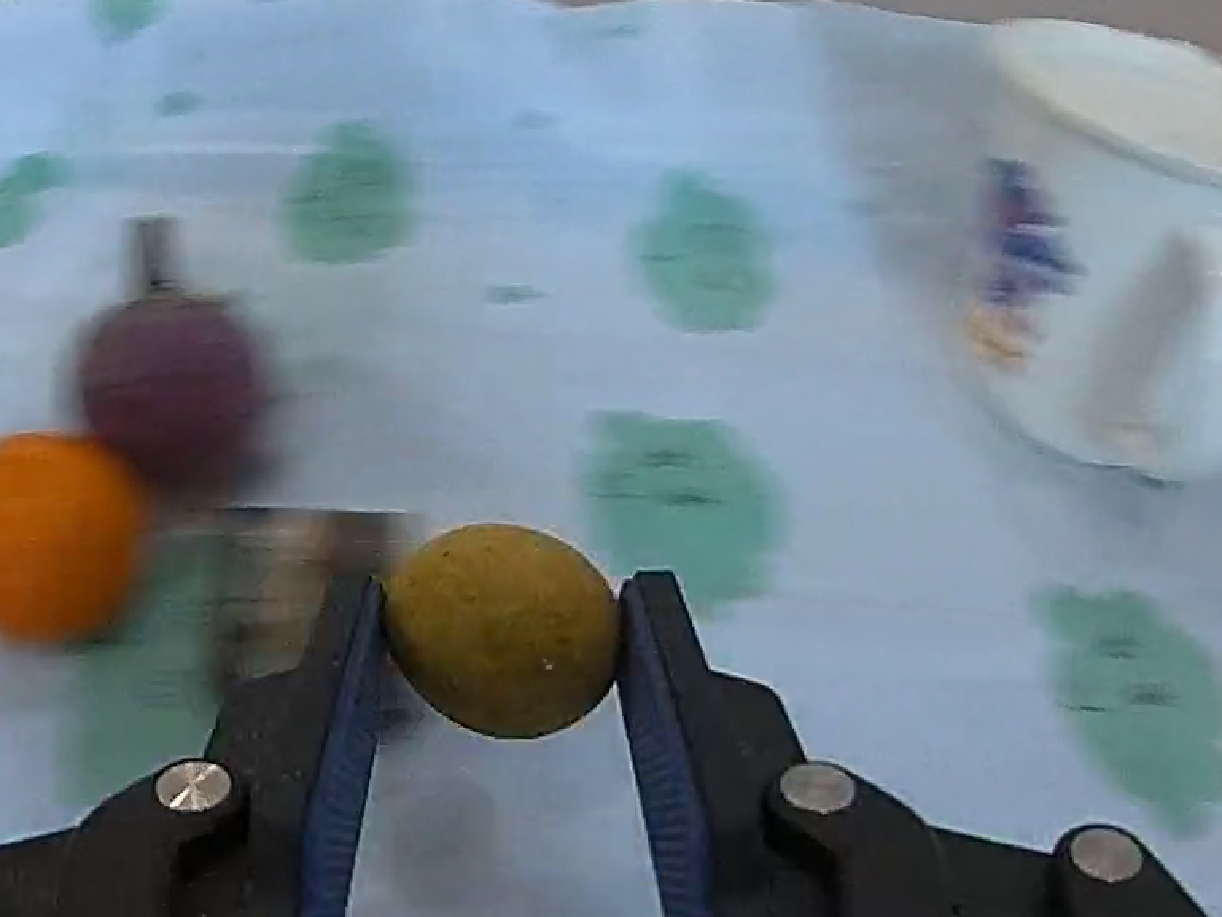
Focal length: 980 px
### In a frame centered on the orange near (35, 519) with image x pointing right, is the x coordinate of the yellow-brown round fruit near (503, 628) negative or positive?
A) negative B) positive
B

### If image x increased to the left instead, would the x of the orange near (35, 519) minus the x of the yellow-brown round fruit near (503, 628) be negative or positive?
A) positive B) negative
A

